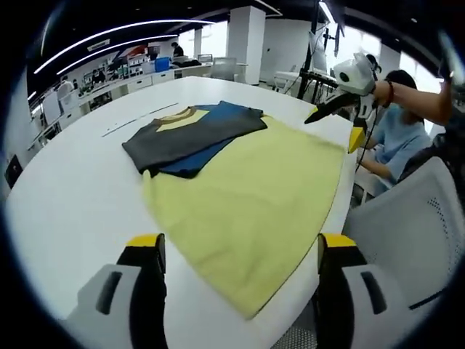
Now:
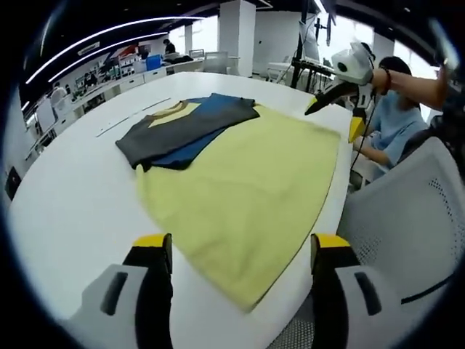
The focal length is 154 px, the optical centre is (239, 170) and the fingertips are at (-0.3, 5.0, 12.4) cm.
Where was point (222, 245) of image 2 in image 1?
[228, 253]
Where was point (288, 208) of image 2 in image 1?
[293, 219]
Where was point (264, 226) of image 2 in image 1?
[270, 236]
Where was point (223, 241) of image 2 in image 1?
[229, 250]
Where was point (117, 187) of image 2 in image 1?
[122, 190]
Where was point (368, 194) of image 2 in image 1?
[370, 210]
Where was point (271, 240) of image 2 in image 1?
[276, 249]
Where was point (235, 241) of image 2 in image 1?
[241, 250]
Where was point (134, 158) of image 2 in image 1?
[140, 162]
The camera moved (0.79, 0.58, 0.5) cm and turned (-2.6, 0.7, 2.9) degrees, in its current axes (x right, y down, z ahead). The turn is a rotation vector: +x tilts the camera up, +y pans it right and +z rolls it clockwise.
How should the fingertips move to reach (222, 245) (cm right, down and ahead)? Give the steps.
Same point in image 1: (228, 253)
Lens distortion: too large to triangulate
Depth ≈ 13.9 cm
Right of the camera ≈ -1.7 cm
Down from the camera ≈ 7.4 cm
Offset = (right, down, depth) - fingertips = (-1.7, 7.4, 13.9) - (-0.3, 5.0, 12.4) = (-1.4, 2.4, 1.5) cm
Between the fingers? no
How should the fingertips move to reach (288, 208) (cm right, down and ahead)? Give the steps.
Same point in image 1: (293, 219)
Lens distortion: small
Without the rotation = (293, 219) rotated by (2.6, -0.7, -2.9) degrees = (292, 209)
Disparity in x = 292 - 288 = 4 px, too small to triangulate
Depth ≈ 17.2 cm
Right of the camera ≈ 5.9 cm
Down from the camera ≈ 4.5 cm
Offset = (right, down, depth) - fingertips = (5.9, 4.5, 17.2) - (-0.3, 5.0, 12.4) = (6.2, -0.5, 4.8) cm
Between the fingers? no
